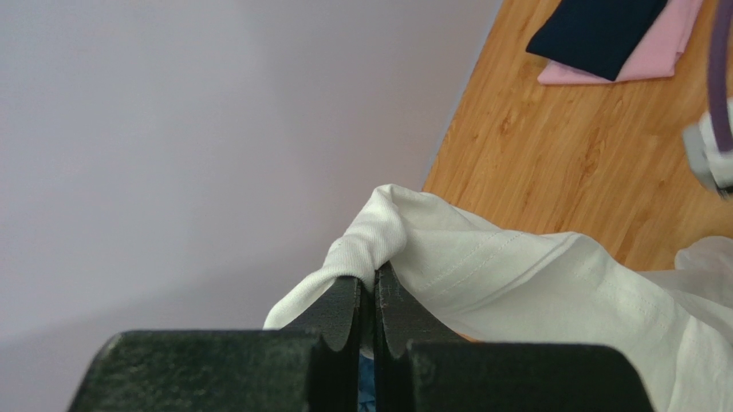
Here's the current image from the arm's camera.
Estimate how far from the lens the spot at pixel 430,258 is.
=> ~0.157 m.
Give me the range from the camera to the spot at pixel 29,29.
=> ~0.461 m.
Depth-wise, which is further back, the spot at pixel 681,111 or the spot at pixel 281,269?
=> The spot at pixel 281,269.
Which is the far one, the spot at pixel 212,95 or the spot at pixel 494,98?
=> The spot at pixel 494,98.
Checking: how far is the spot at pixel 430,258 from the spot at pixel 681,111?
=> ~0.566 m.
